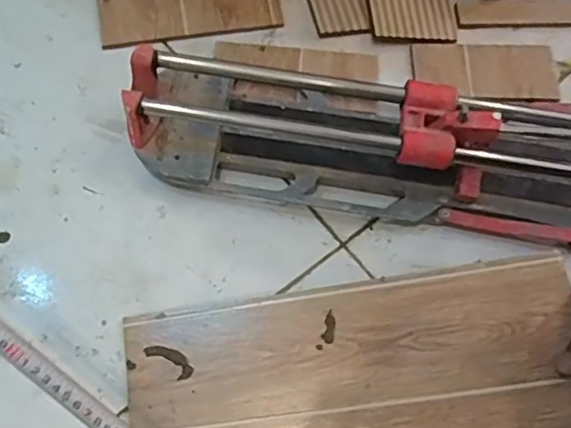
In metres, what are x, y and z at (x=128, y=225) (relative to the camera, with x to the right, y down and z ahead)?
(-0.160, 0.012, 0.581)

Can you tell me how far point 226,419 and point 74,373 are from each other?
14.8cm

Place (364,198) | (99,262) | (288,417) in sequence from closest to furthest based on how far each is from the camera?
(288,417) < (99,262) < (364,198)

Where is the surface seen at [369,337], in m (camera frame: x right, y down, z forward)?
(0.073, 0.109, 0.522)

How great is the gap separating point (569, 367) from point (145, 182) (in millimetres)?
420

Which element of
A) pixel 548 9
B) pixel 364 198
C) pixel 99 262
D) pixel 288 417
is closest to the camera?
pixel 288 417

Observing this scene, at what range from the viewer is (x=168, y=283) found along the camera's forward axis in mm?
565

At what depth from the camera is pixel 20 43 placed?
2.159 ft

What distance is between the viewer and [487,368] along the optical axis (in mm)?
509

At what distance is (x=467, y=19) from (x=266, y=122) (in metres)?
0.317

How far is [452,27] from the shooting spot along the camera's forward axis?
2.353ft

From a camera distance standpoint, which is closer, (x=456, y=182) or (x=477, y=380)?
(x=477, y=380)

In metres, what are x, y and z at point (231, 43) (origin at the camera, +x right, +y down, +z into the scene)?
(-0.063, -0.193, 0.673)

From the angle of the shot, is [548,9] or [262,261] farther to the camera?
[548,9]

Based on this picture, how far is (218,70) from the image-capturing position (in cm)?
57.6

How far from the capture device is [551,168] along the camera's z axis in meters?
0.569

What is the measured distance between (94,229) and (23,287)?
0.090 metres

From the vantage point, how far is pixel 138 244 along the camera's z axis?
57.4 cm

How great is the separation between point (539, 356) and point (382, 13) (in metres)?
0.410

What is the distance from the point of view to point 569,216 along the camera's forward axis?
2.018ft

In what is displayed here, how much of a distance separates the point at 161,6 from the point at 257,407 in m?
0.464

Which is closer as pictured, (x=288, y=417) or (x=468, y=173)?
(x=288, y=417)

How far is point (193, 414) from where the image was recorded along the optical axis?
0.505 m
